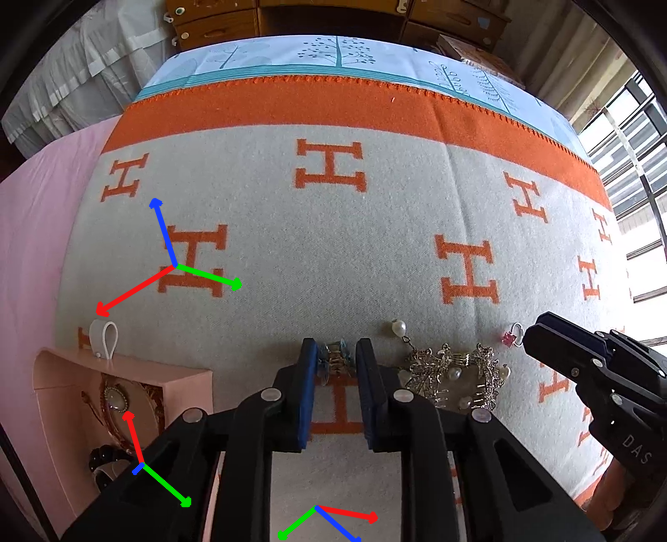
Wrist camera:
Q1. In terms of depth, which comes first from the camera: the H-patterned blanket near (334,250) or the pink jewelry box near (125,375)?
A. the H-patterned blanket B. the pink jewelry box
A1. B.

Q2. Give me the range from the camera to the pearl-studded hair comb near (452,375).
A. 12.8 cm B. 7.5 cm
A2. A.

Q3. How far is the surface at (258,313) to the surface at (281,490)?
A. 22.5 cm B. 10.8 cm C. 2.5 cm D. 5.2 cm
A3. B.

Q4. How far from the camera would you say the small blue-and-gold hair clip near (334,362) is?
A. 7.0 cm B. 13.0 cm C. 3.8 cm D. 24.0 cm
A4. B.

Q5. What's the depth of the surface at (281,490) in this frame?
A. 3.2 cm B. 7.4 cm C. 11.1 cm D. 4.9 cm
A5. C.

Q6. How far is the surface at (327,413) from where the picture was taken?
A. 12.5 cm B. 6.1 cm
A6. A.

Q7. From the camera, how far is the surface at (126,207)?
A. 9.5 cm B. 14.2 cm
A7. B.

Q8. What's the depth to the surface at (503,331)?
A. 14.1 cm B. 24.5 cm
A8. A.

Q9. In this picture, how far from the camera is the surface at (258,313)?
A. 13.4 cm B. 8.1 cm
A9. A.

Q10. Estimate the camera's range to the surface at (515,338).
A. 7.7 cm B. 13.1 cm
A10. B.

